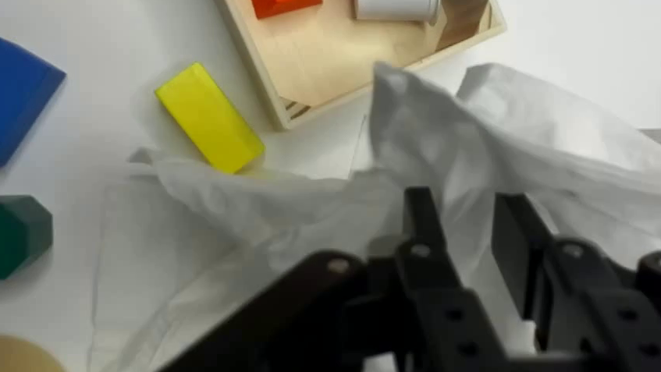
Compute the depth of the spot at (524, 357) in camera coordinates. 9.7 cm
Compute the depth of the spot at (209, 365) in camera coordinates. 9.4 cm
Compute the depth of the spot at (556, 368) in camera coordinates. 9.3 cm
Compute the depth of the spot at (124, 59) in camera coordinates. 32.7 cm
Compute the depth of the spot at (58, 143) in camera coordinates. 32.5 cm
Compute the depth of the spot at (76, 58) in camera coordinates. 32.3 cm
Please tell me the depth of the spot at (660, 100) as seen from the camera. 39.7 cm
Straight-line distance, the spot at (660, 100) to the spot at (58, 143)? 39.6 cm
